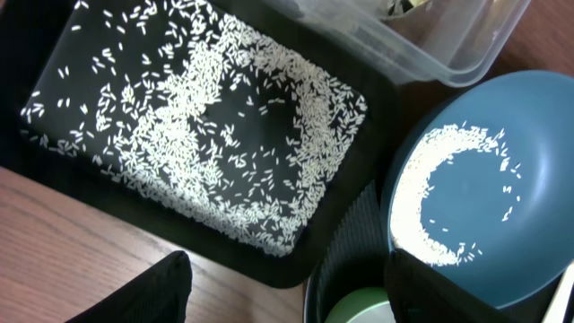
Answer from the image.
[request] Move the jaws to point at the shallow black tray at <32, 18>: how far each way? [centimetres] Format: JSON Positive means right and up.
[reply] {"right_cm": -18.2, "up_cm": 7.4}
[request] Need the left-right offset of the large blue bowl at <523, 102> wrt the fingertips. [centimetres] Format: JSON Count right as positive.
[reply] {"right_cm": 19.3}
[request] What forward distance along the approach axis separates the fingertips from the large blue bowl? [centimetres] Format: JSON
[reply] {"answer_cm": 16.5}
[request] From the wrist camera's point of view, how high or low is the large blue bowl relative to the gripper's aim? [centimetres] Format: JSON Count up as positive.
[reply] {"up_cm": 1.2}
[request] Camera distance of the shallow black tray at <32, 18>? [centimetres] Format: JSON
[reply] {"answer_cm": 20.5}
